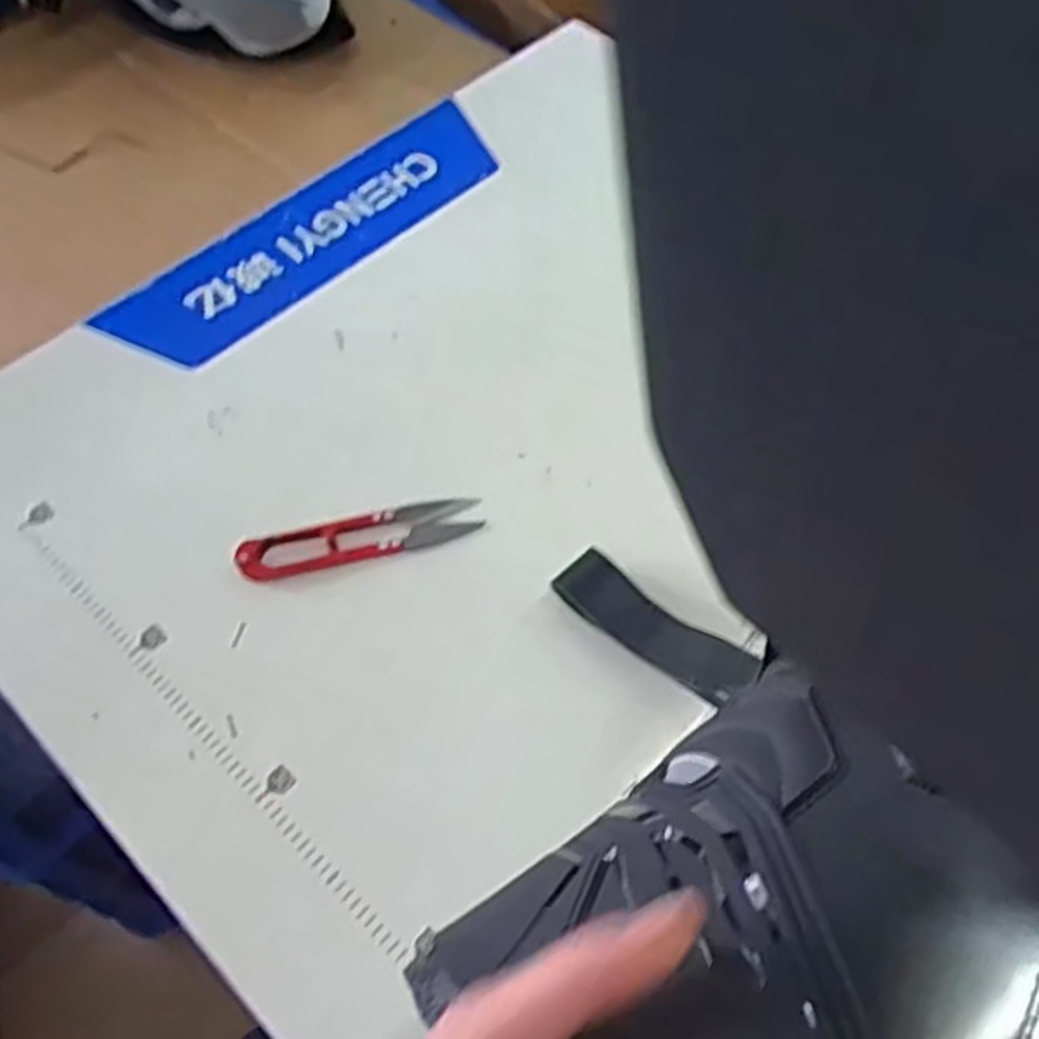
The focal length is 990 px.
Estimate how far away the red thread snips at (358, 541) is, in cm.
49.6
